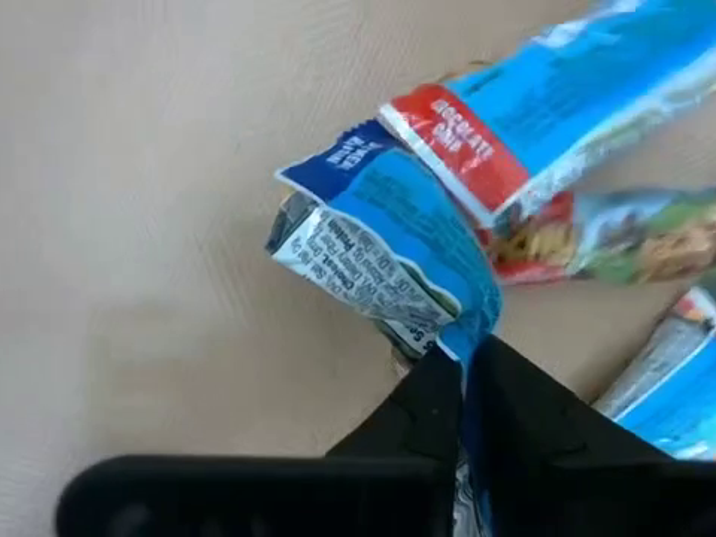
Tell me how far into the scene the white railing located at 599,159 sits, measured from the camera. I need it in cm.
not in this picture

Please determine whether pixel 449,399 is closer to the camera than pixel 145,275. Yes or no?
yes

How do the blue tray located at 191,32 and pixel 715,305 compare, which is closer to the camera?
not visible

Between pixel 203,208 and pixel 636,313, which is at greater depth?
pixel 636,313

